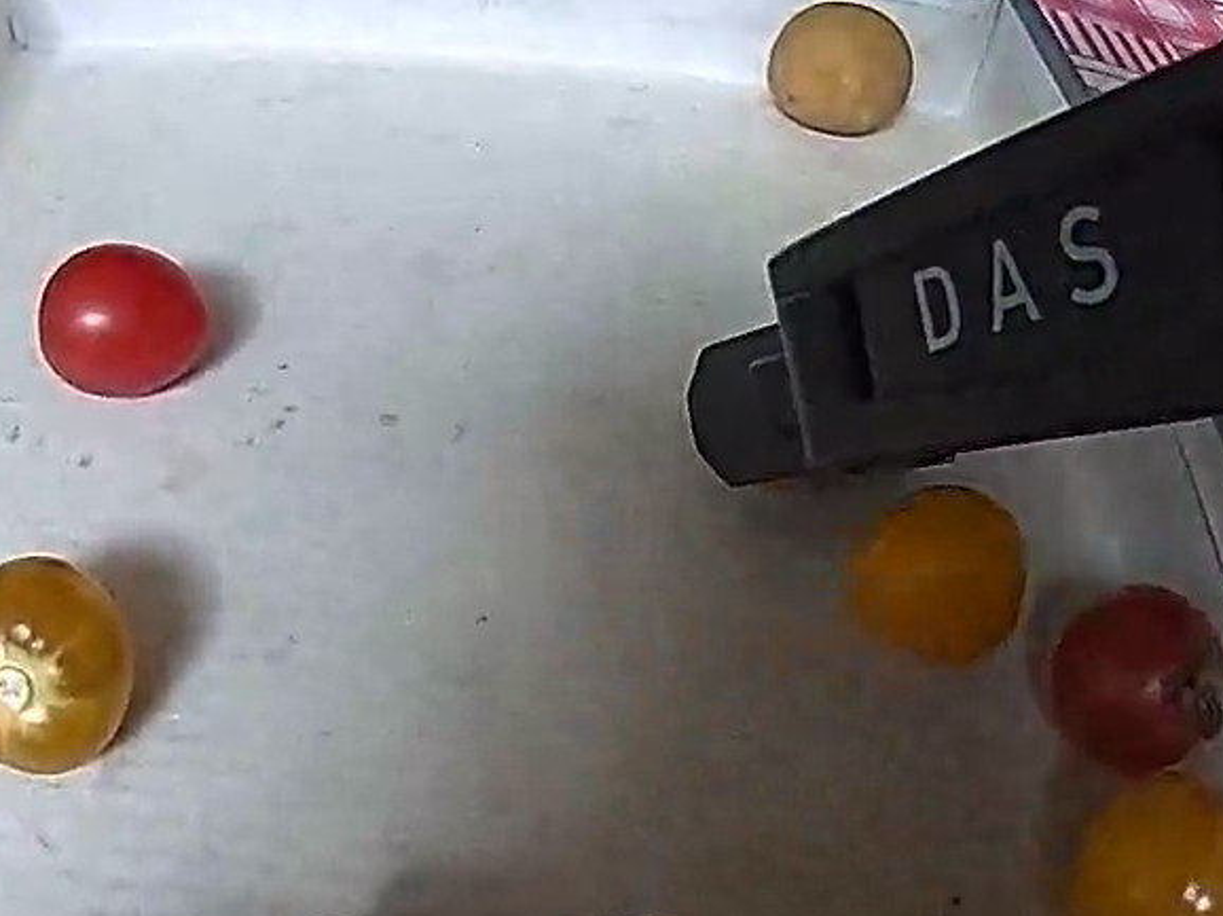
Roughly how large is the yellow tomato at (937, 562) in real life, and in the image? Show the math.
Actual size ~ 2.2 cm
Endpoints: (937, 487), (937, 667)
Apparent size = 667 - 487 = 180 px
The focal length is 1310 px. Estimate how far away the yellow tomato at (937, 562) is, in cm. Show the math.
Depth = focal length * actual size / apparent size = 1310 * 2.2 / 180 = 16.0 cm
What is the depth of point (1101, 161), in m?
0.06
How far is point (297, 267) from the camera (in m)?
0.20
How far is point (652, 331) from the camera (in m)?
0.20
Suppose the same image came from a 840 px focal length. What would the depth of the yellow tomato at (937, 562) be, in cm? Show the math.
Depth = focal length * actual size / apparent size = 840 * 2.2 / 180 = 10.3 cm
